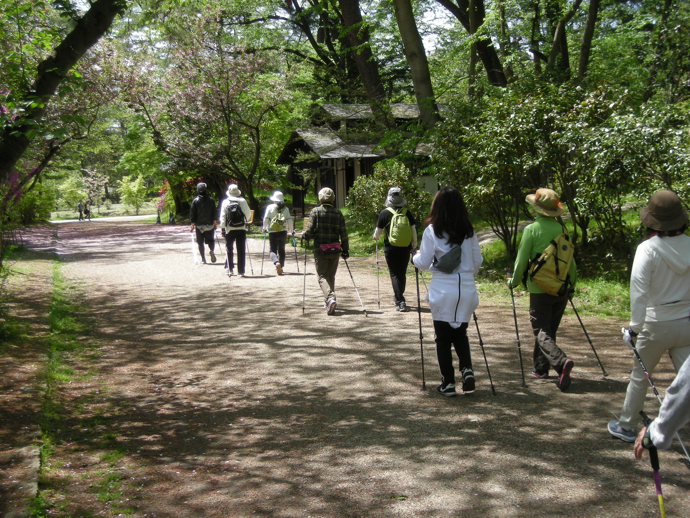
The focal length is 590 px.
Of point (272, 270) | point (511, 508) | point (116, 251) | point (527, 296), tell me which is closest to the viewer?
point (511, 508)

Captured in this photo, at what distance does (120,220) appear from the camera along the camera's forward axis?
47219 millimetres

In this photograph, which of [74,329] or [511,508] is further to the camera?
[74,329]

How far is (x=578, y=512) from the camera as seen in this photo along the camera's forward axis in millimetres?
3393

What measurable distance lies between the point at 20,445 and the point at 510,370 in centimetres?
452

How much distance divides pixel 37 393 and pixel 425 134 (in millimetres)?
10336

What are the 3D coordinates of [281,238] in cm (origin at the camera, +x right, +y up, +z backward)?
(-140, 46, -1303)

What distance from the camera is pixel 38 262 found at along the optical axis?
1591cm

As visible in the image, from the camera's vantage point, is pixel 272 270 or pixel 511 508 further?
pixel 272 270

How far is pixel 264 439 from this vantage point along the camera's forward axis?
4730 millimetres

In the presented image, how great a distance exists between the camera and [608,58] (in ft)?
76.9

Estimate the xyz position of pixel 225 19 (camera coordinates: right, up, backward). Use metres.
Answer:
(-5.35, 10.68, -26.52)

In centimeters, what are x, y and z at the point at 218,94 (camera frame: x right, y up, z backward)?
(-517, 672, -2438)

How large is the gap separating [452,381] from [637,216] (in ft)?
25.0

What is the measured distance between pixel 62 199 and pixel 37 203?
37619mm

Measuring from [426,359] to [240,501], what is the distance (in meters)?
3.36

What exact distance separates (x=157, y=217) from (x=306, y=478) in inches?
1521

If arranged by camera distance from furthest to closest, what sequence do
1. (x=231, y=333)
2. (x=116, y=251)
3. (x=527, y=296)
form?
(x=116, y=251) → (x=527, y=296) → (x=231, y=333)

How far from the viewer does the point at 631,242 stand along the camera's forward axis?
393 inches

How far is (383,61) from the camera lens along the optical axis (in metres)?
26.7

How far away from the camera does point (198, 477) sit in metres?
4.11

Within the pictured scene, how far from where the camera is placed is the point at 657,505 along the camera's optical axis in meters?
3.43

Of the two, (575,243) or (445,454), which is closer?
(445,454)
